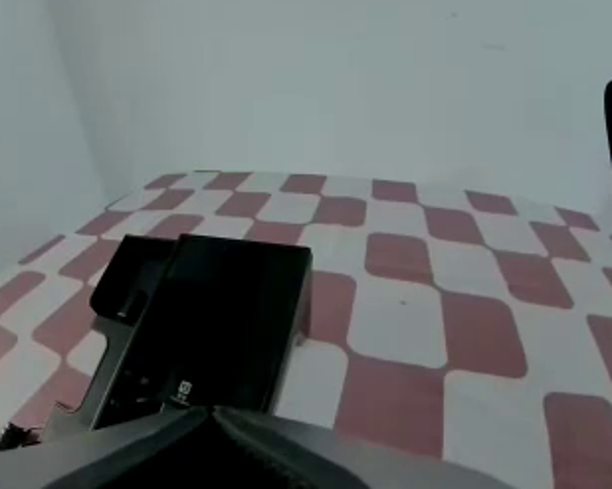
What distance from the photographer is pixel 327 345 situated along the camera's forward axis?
21.7 centimetres

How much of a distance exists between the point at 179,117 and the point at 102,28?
0.520 metres

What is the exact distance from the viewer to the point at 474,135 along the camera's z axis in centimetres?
90.8

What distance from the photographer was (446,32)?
774 millimetres

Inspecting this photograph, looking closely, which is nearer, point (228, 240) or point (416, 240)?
point (228, 240)

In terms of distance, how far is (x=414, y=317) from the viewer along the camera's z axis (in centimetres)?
24.2

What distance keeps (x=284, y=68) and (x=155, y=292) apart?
975 mm

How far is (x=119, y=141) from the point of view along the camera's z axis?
1.155m

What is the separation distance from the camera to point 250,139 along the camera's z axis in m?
1.057

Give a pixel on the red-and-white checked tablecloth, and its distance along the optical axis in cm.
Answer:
[468, 327], 23.4 cm

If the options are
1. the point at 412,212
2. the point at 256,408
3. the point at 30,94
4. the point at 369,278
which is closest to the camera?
the point at 256,408

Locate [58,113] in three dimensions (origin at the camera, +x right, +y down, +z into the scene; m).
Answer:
(-1.081, -0.635, 0.997)

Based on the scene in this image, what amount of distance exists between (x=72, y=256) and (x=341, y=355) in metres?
0.346

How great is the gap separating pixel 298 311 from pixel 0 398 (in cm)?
24.1

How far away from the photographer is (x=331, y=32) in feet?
2.719

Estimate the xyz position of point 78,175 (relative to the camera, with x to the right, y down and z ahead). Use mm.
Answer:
(-1084, -364, 1160)

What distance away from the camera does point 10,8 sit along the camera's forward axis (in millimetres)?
648

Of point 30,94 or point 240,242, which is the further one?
point 30,94
